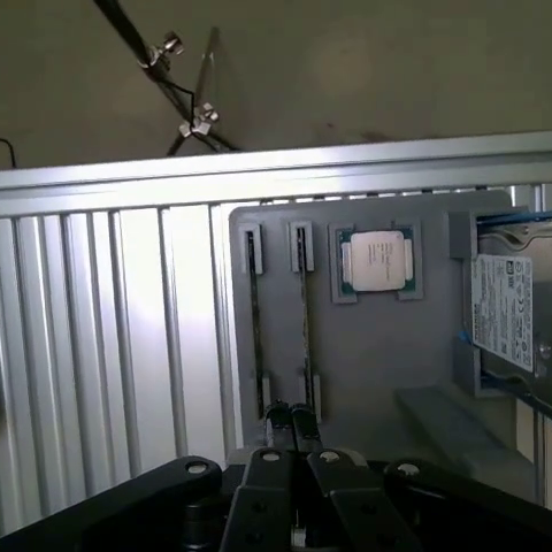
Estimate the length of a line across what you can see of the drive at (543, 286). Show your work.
True size ≈ 10.4 cm
Edges: (543, 213), (543, 413)
Size in pixels = 413 − 213 = 200 px
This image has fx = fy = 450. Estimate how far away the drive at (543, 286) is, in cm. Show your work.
Distance from the camera = focal length × true size / size in pixels = 450 × 10.4 / 200 = 23.4 cm
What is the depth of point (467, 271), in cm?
31.6
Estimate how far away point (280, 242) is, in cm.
33.4
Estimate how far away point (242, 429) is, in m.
0.355
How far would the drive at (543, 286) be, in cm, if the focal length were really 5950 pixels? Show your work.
Distance from the camera = focal length × true size / size in pixels = 5950 × 10.4 / 200 = 309.4 cm
